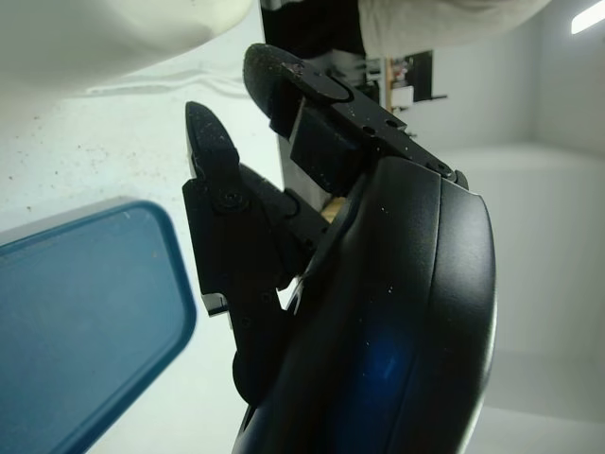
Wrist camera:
**distance camera the spot at <211, 138>
[millimeters]**
95 mm

**In the actual world, the spot at <129, 321> is how far from the spot at <164, 342>? [millimeters]**
54 mm

**depth from camera for the spot at <56, 436>
[millimeters]**
204 mm

**whats closer to the camera the spot at <164, 342> or the spot at <579, 189>**
The spot at <164, 342>

**Camera-to-spot at <129, 321> range? [millimeters]**
256 mm

